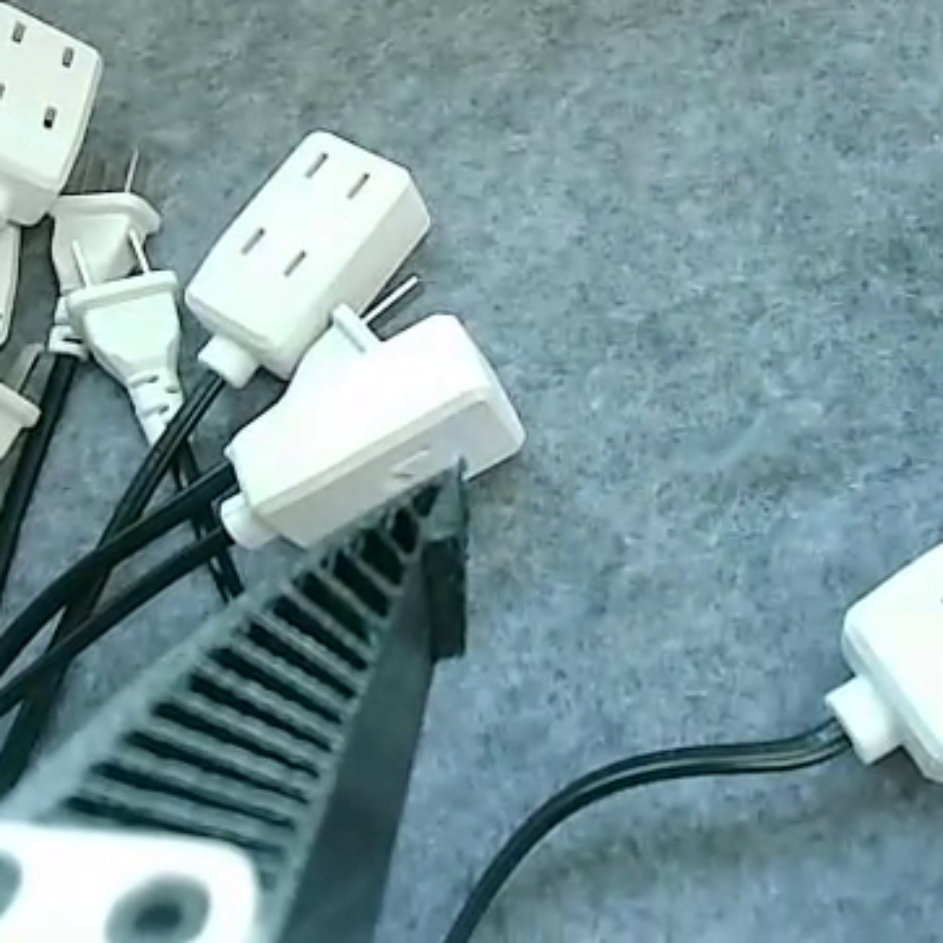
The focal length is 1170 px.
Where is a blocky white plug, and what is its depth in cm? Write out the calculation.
Location: (373, 418)
Edge pixels: (236, 465), (483, 360)
Apparent size = sqrt((483 - 236)**2 + (465 - 360)**2) = 268 px
Physical size ~ 5.0 cm
Distance from the camera = focal length * physical size / apparent size = 1170 * 5.0 / 268 = 21.8 cm
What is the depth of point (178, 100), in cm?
31.8
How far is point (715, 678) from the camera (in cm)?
21.8
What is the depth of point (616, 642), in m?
0.226
